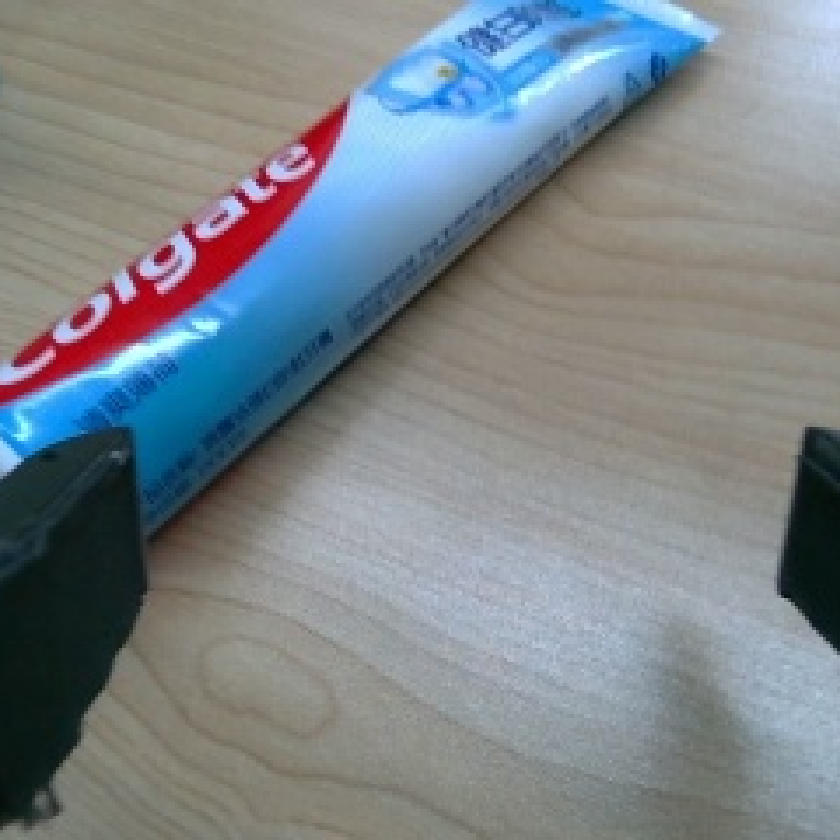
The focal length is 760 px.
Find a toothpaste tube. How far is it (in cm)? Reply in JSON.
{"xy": [201, 341], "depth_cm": 12.4}
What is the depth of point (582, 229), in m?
0.169
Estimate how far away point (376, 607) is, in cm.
13.2
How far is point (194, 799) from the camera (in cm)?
11.9
